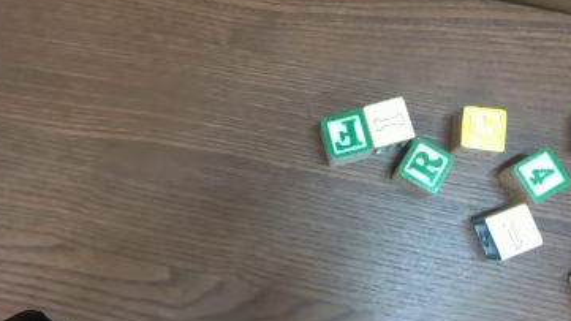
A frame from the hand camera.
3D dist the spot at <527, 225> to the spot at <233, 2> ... 27.5 cm
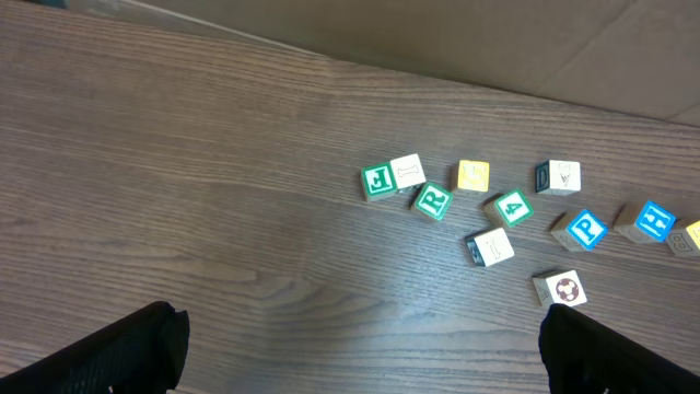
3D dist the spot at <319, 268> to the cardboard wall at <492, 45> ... 28.2 cm
